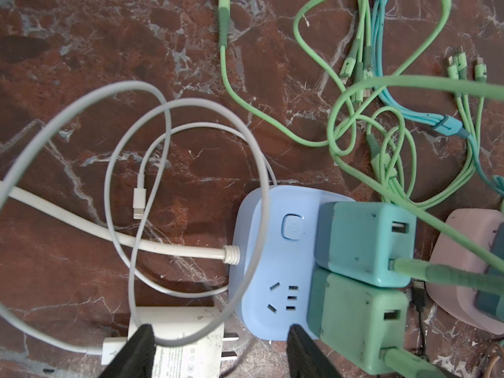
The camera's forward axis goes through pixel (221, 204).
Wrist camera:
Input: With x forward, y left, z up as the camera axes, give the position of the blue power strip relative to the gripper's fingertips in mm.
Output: (58, -35, 10)
